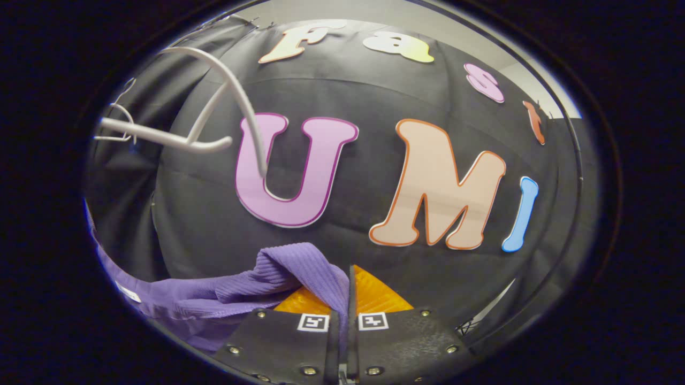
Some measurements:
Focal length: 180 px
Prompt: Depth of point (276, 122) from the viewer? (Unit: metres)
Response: 0.355m

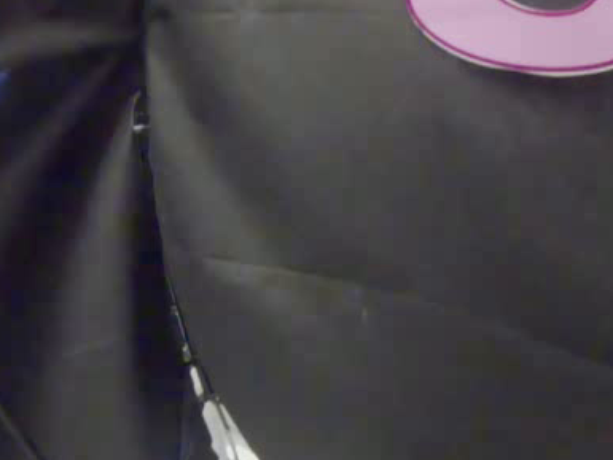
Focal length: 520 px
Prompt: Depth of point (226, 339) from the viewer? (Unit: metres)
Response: 0.758m

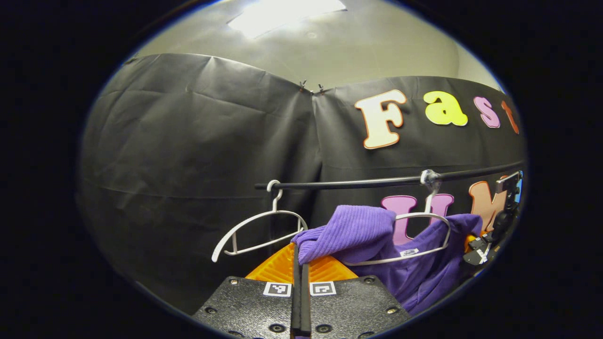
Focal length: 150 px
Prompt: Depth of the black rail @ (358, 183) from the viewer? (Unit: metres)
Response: 0.272m

